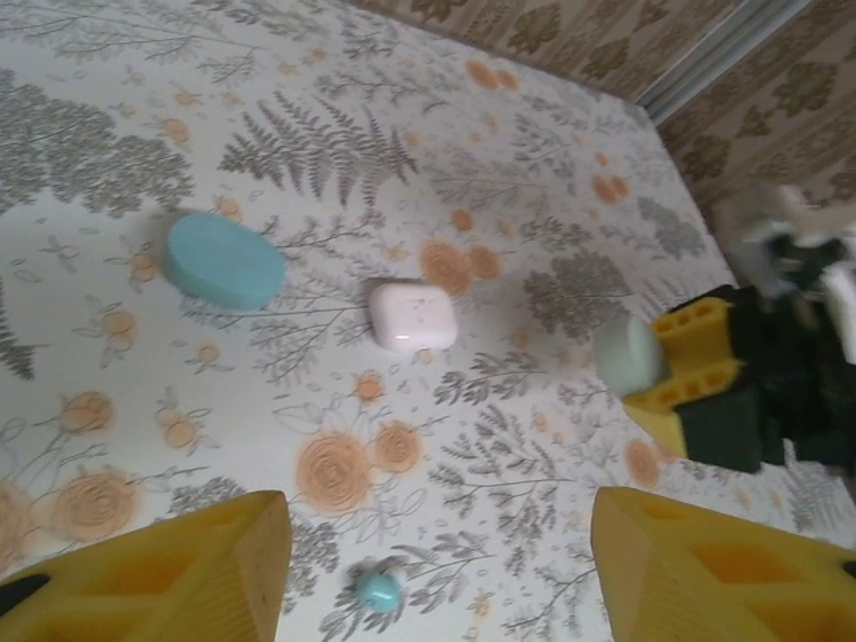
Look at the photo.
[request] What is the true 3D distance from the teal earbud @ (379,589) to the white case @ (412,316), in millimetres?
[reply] 150 mm
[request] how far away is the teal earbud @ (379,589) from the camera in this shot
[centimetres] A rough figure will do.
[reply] 25 cm
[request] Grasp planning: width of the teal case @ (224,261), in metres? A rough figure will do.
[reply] 0.06 m
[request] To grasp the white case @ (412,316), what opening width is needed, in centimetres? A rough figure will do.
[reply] 6 cm
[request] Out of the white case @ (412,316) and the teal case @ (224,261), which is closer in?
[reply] The teal case
